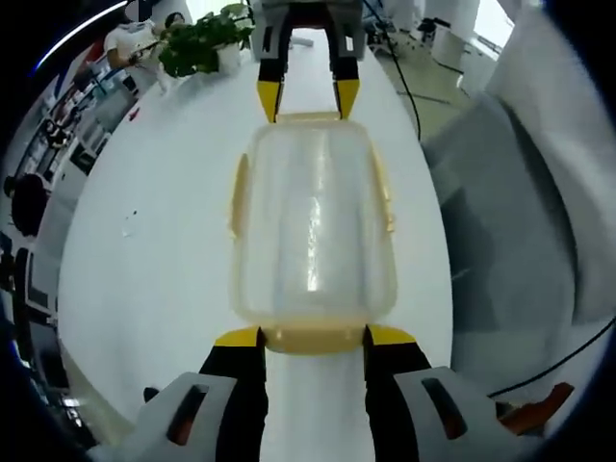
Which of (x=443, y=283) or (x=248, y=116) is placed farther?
(x=248, y=116)

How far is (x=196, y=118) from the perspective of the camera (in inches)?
16.40

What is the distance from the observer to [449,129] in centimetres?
26.8

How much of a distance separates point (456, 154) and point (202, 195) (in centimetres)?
45.2

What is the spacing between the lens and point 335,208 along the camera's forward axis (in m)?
0.20

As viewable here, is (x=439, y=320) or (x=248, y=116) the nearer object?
(x=439, y=320)

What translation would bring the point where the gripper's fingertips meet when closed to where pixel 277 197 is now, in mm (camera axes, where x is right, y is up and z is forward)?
(-33, 85, 81)

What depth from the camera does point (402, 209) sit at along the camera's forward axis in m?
0.28

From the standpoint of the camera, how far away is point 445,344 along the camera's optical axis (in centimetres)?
20.7

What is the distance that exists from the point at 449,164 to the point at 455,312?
0.25m

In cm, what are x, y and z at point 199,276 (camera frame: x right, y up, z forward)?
(-16.7, -6.6, 26.5)

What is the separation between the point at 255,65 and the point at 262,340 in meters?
0.78

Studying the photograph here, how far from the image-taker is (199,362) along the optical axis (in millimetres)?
216

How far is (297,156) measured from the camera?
0.697ft

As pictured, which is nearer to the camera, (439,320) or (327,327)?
(327,327)

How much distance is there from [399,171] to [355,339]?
0.28 meters

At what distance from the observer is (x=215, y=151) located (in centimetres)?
35.6

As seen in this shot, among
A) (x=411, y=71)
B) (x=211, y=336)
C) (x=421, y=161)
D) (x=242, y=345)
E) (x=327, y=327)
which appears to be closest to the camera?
(x=242, y=345)

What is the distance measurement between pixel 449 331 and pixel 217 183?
0.44 metres

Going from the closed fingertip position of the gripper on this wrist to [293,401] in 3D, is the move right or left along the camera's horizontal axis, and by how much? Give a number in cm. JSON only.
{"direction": "left", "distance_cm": 2.3}

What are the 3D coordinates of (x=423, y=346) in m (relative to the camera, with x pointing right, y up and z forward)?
(0.147, -0.152, 0.210)

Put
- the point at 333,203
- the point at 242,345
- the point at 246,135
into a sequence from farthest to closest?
the point at 246,135, the point at 333,203, the point at 242,345

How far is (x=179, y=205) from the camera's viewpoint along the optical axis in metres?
0.32

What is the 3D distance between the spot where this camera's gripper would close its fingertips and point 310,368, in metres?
0.15

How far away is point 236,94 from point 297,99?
0.19 metres

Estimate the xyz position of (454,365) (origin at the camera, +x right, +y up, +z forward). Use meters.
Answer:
(0.205, -0.192, 0.193)

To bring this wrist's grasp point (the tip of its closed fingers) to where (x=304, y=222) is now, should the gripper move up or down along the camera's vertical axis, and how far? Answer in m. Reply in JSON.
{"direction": "up", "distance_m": 0.059}
